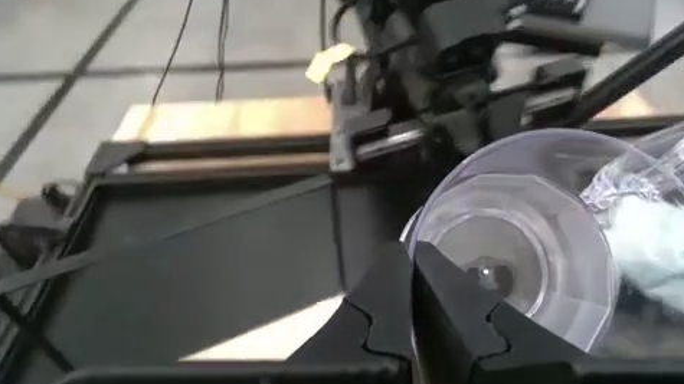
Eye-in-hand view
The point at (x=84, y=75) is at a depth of 257 centimeters.
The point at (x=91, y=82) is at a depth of 251 centimeters.
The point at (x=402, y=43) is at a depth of 37 centimeters.
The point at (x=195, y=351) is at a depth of 43 centimeters.
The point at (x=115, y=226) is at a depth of 54 centimeters.
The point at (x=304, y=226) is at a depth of 52 centimeters.
